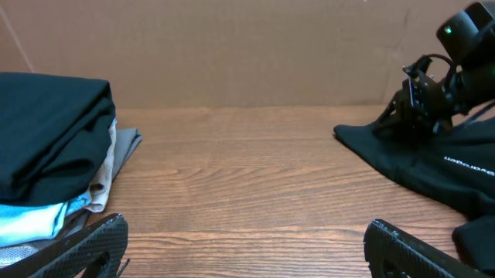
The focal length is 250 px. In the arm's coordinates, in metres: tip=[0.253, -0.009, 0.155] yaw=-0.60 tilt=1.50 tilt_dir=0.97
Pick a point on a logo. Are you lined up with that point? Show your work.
Logo: pixel (447, 158)
Where the gripper would land if it went straight down: below the picture
Error right in the picture ≈ 0.294 m
Error up in the picture ≈ 0.239 m
Picture right, in the arm's axes = (cos(yaw), sin(yaw)) = (cos(-0.60), sin(-0.60)) = (0.825, -0.565)
Picture up, in the arm's axes = (-sin(yaw), cos(yaw)) = (0.565, 0.825)
Move = error right × picture right + error up × picture up = 0.294 × (0.825, -0.565) + 0.239 × (0.565, 0.825) = (0.378, 0.031) m
Target = tip + move = (0.253, -0.009) + (0.378, 0.031) = (0.631, 0.022) m
Distance to move = √(0.378² + 0.031²) = 0.379 m
Lined up (within 0.02 m)? 0.379 ≥ 0.02, so no
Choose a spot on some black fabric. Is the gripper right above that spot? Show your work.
Black fabric: pixel (57, 108)
Where the gripper would land if it went straight down: below the picture
Error right in the picture ≈ -0.240 m
Error up in the picture ≈ 0.226 m
Picture right, in the arm's axes = (cos(yaw), sin(yaw)) = (cos(-0.60), sin(-0.60)) = (0.825, -0.565)
Picture up, in the arm's axes = (-sin(yaw), cos(yaw)) = (0.565, 0.825)
Move = error right × picture right + error up × picture up = -0.240 × (0.825, -0.565) + 0.226 × (0.565, 0.825) = (-0.070, 0.322) m
Target = tip + move = (0.253, -0.009) + (-0.070, 0.322) = (0.183, 0.313) m
Distance to move = √((-0.070)² + 0.322²) = 0.330 m
Lined up (within 0.02 m)? 0.330 ≥ 0.02, so no
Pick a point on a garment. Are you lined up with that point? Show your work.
Garment: pixel (128, 140)
Where the gripper would land if it went straight down: below the picture
Error right in the picture ≈ -0.204 m
Error up in the picture ≈ 0.303 m
Picture right, in the arm's axes = (cos(yaw), sin(yaw)) = (cos(-0.60), sin(-0.60)) = (0.825, -0.565)
Picture up, in the arm's axes = (-sin(yaw), cos(yaw)) = (0.565, 0.825)
Move = error right × picture right + error up × picture up = -0.204 × (0.825, -0.565) + 0.303 × (0.565, 0.825) = (0.003, 0.365) m
Target = tip + move = (0.253, -0.009) + (0.003, 0.365) = (0.256, 0.356) m
Distance to move = √(0.003² + 0.365²) = 0.365 m
Lined up (within 0.02 m)? 0.365 ≥ 0.02, so no
